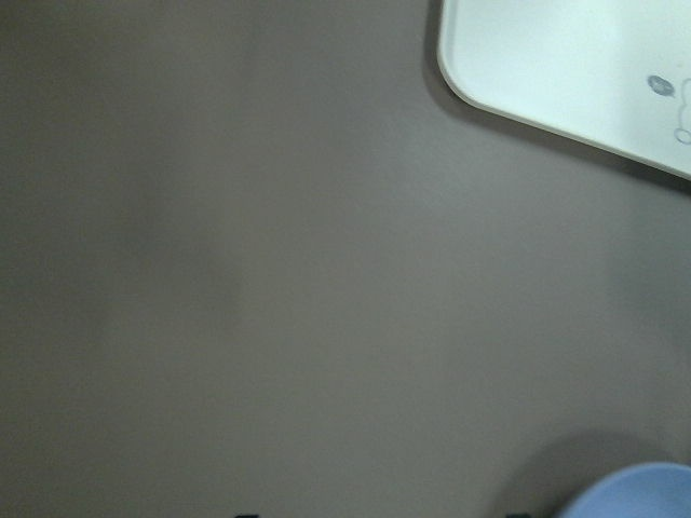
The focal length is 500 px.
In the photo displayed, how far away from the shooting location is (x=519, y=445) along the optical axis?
12.25 inches

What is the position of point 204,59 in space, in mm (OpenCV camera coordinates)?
(-83, -118, 293)

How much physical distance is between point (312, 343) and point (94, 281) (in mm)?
119

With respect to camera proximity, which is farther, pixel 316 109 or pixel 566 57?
pixel 566 57

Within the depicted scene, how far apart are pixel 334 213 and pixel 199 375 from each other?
11.9cm

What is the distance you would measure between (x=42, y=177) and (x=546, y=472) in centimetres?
33.6

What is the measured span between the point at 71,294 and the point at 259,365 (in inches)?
4.01

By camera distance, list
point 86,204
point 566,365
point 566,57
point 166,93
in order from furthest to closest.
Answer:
point 566,57 > point 566,365 > point 166,93 > point 86,204

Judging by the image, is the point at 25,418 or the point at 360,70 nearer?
the point at 25,418

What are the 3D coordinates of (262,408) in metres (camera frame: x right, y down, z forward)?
(-0.045, 0.079, 0.270)

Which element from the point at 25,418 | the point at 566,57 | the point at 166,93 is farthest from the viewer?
the point at 566,57

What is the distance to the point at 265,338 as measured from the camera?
27.7cm

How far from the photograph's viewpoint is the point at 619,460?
330mm

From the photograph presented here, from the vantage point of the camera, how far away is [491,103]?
33.9 cm

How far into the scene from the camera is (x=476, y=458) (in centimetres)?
30.1

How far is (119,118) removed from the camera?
0.899 ft

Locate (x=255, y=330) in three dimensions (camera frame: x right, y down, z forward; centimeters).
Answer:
(-5.0, 3.8, 27.6)

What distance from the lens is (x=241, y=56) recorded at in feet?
0.99

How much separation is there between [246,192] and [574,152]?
238mm

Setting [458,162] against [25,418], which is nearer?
[25,418]

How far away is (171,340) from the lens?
0.26 metres

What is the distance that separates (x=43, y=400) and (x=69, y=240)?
80 millimetres

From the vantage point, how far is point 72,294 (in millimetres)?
253
